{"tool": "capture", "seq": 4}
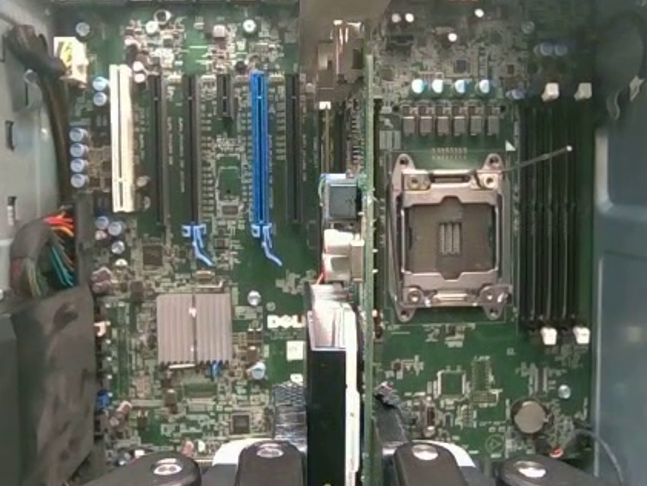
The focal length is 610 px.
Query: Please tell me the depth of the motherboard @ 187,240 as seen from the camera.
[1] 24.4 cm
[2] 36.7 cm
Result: 2
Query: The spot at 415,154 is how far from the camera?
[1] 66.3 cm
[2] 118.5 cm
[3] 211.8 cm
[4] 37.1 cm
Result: 4
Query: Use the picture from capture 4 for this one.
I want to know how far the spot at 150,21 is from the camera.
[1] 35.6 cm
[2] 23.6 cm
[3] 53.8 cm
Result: 1
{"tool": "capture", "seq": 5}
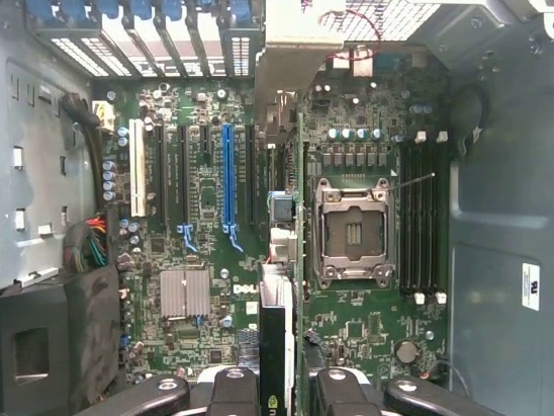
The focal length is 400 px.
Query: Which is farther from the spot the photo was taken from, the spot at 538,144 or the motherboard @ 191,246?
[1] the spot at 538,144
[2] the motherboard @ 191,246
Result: 2
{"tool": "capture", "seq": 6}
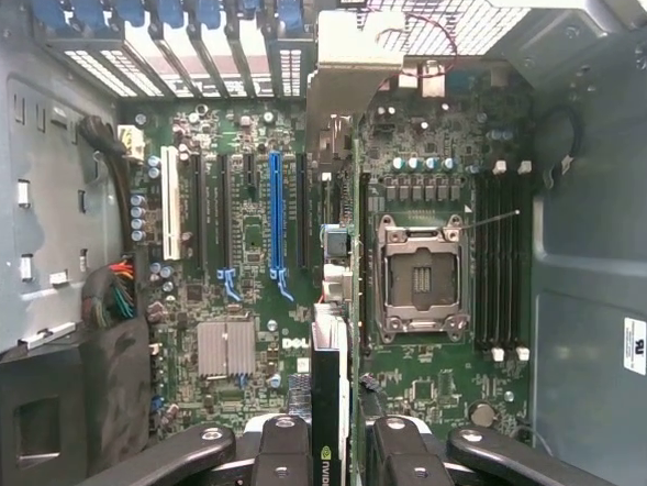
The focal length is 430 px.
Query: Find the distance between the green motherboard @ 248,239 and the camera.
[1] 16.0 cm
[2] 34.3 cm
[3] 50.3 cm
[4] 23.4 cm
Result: 2
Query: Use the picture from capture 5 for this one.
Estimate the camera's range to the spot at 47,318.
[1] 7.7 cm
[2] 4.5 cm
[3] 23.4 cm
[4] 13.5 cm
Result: 3
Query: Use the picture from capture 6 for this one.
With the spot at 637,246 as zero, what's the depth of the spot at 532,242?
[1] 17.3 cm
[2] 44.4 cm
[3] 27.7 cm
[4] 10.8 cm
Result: 4
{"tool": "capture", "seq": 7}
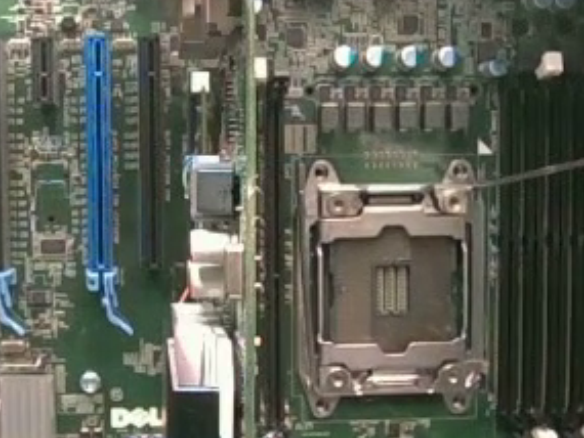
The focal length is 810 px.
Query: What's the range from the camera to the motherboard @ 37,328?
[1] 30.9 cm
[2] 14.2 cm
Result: 1
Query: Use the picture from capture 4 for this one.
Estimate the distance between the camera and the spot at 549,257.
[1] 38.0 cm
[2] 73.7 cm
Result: 1
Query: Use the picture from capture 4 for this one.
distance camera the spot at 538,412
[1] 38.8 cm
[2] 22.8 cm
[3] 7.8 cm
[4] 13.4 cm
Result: 1
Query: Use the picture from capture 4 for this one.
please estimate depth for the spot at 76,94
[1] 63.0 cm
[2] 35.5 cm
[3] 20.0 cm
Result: 2
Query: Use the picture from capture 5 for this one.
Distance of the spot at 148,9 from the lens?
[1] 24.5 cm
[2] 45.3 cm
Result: 1
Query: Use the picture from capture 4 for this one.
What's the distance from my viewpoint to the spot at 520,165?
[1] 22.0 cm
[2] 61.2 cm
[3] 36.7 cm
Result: 3
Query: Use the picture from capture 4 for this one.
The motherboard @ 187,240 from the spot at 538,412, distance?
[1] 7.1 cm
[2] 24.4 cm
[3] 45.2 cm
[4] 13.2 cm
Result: 2
